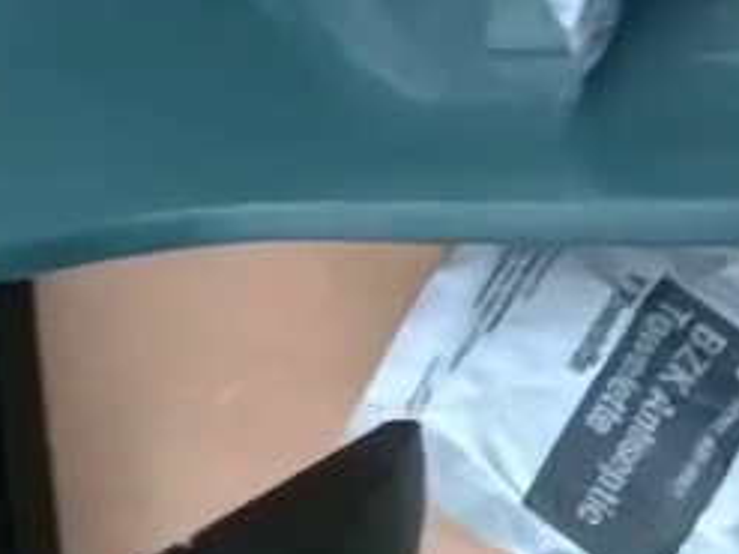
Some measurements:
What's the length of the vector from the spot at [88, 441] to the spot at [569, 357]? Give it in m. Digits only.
0.082
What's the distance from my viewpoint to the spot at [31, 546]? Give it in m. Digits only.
0.160
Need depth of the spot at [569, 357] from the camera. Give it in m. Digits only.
0.108
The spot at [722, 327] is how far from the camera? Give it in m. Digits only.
0.099
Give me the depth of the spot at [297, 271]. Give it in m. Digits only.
0.134
